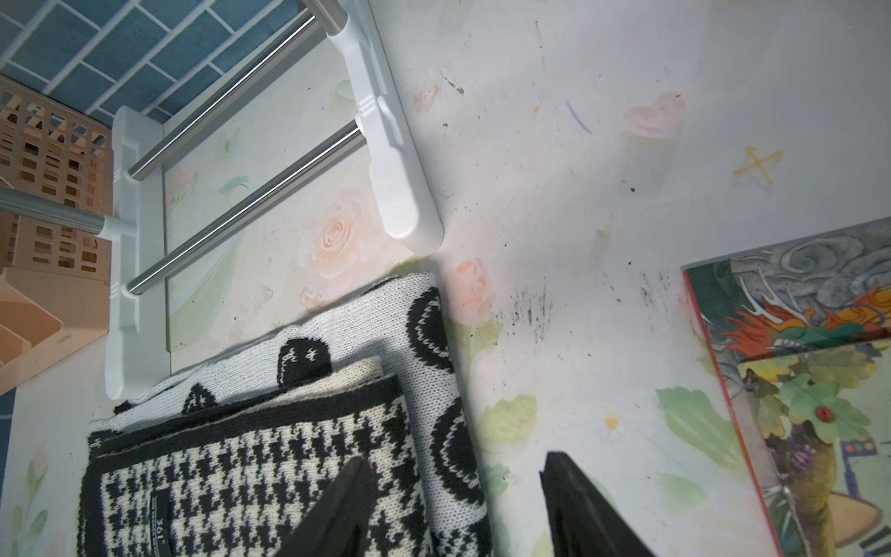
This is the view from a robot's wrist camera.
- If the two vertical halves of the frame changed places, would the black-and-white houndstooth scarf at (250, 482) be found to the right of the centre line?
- yes
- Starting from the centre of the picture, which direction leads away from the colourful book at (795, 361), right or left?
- left
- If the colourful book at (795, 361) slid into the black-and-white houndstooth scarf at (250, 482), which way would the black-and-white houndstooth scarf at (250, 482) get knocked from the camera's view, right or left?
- left
